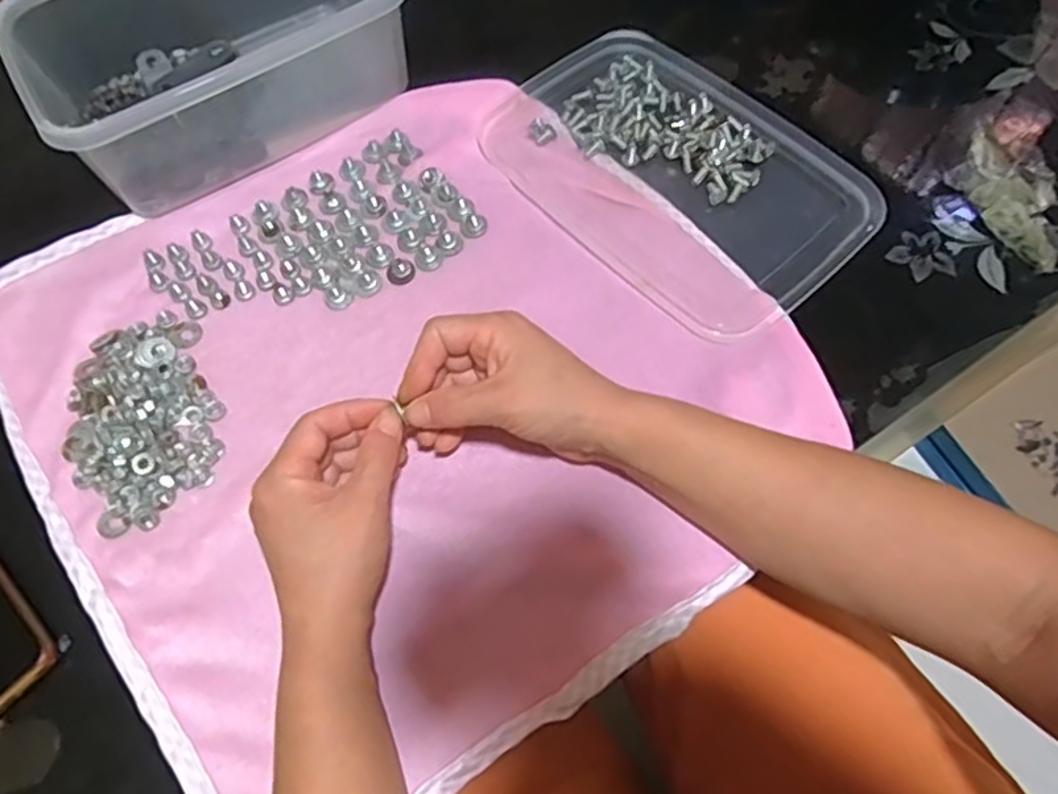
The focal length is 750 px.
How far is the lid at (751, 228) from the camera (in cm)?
50.7
